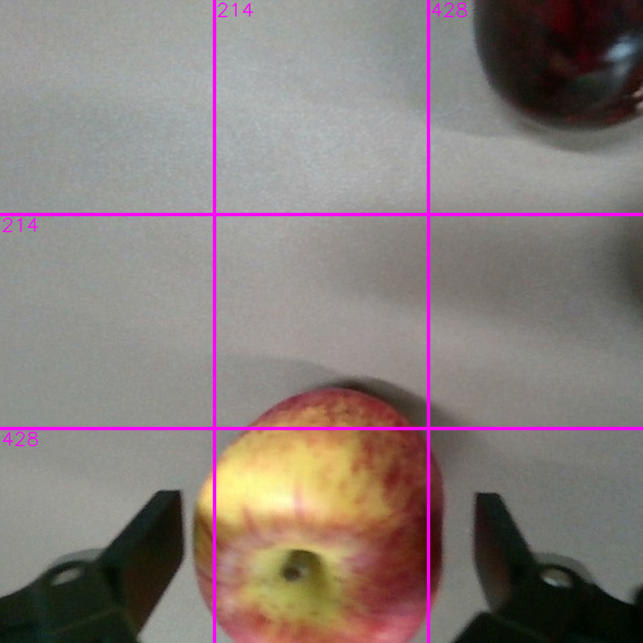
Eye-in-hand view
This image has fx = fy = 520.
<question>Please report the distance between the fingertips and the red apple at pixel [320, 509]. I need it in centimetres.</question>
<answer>4.4 cm</answer>
